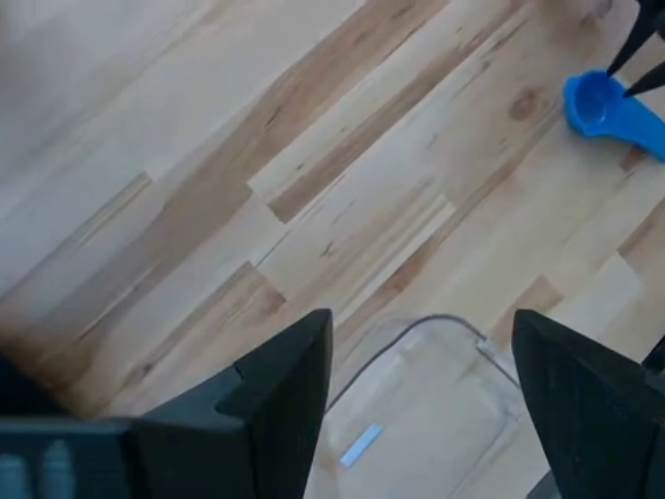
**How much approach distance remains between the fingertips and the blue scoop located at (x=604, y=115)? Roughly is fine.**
12 inches.

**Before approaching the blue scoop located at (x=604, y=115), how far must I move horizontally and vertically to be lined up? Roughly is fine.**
7 inches to the right; 1 inch up.

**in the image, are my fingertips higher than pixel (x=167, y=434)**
Yes.

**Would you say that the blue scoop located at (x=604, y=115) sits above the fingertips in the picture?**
Yes.

